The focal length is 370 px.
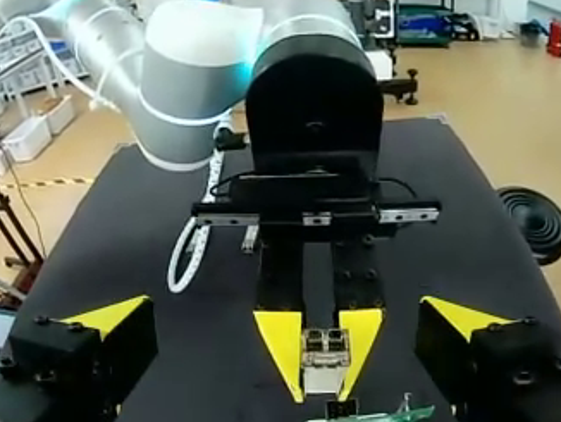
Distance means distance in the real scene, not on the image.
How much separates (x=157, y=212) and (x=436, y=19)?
3.638 metres

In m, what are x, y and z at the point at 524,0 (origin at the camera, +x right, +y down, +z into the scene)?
(2.973, -2.504, 3.136)

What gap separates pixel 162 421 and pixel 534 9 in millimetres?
5074

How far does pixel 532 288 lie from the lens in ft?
1.117

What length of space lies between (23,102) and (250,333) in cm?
401.7

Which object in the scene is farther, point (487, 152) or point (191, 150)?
point (487, 152)

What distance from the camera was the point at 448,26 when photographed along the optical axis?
3.114 meters

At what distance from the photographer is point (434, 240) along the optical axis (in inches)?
16.78

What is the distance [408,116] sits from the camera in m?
2.151

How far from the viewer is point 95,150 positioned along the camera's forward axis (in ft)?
7.886

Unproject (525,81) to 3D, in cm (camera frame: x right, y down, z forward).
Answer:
(204.7, -103.7, 238.7)

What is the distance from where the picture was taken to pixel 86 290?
0.429 meters

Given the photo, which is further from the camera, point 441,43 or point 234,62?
point 441,43

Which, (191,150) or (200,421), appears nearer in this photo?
(200,421)

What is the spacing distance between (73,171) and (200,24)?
2389mm

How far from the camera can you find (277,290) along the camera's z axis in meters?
0.164

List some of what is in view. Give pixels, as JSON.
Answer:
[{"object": "module", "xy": [322, 369]}]

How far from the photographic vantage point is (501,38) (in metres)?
3.304
